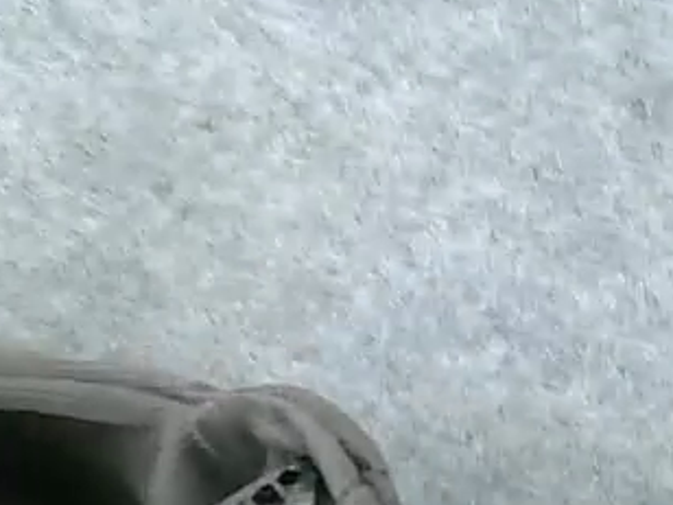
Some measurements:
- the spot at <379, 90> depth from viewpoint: 10.2 in
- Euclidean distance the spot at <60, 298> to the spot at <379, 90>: 3.7 in
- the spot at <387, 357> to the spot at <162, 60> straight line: 4.1 in
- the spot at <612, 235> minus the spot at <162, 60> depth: -1.6 in
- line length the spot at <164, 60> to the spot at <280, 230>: 2.4 in
